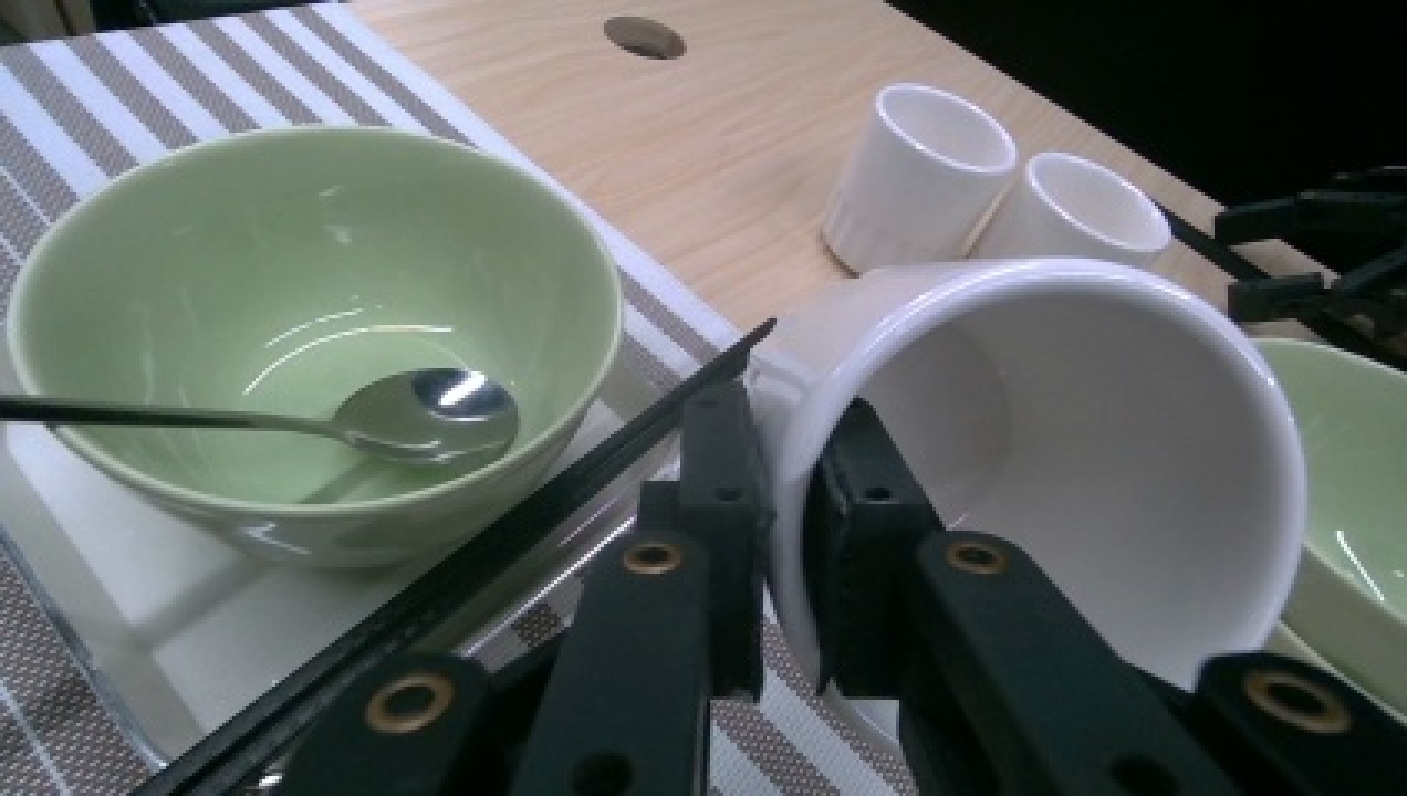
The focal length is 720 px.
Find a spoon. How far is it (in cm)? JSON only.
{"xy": [426, 416], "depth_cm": 19.4}
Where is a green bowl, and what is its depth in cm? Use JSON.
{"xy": [300, 260], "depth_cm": 20.3}
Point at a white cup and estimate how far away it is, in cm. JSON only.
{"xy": [930, 164], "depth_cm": 27.5}
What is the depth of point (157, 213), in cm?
16.9
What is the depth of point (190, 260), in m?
0.179
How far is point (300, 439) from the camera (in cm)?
20.4
